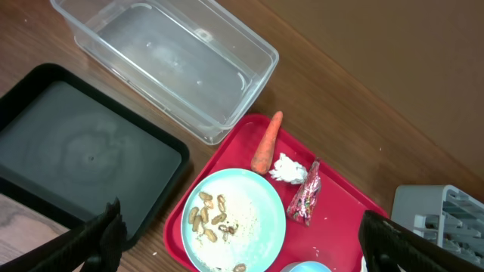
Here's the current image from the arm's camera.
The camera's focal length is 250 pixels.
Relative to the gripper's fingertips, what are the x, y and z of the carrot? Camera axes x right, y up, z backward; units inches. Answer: (1.4, -0.6, -14.0)
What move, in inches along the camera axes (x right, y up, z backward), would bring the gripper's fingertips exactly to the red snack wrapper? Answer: (4.7, -3.8, -15.2)
